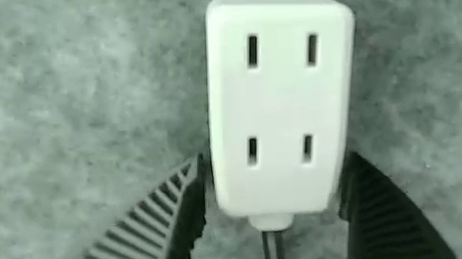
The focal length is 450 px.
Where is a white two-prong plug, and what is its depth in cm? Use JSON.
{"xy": [279, 50], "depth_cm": 9.8}
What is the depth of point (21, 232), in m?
0.129
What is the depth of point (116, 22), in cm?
11.2
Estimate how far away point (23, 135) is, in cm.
12.0
